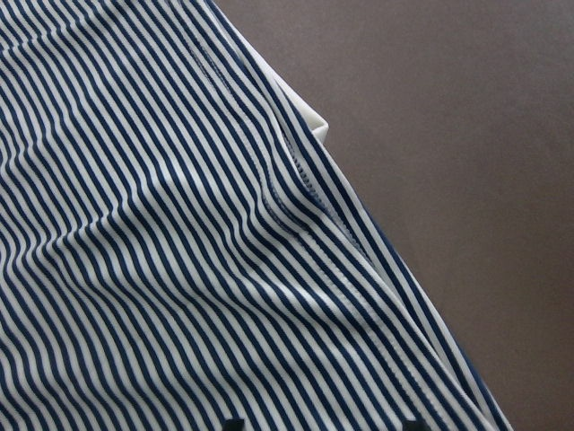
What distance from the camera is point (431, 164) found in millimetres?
213

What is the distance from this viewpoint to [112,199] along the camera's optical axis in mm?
219

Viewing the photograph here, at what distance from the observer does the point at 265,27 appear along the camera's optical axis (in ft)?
0.803

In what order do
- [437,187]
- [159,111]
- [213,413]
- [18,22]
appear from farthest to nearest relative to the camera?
[18,22] > [159,111] > [437,187] > [213,413]

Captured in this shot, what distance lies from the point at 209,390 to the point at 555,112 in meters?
0.221

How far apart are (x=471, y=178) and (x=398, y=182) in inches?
1.42

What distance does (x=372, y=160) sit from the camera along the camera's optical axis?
0.712 feet

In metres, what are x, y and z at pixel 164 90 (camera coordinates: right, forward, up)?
(-0.070, 0.233, 0.070)

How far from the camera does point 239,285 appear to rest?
0.651ft

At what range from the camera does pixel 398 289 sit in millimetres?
194

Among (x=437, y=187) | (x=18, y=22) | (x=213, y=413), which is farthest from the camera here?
(x=18, y=22)

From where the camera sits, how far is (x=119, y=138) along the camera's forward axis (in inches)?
8.97

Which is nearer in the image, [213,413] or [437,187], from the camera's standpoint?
[213,413]

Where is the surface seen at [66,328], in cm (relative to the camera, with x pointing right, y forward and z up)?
(-10.9, 20.4, -5.6)

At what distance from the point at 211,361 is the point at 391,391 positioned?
0.083 m

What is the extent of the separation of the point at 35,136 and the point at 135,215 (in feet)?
0.261

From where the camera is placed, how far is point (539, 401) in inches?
7.08

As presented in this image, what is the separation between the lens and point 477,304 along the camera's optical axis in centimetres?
19.3

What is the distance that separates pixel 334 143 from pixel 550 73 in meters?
0.121

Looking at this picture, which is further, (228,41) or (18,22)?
(18,22)

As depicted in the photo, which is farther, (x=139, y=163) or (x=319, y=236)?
(x=139, y=163)

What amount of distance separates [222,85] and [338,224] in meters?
0.098

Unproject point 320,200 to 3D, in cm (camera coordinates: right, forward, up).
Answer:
(1.6, 20.4, 0.7)
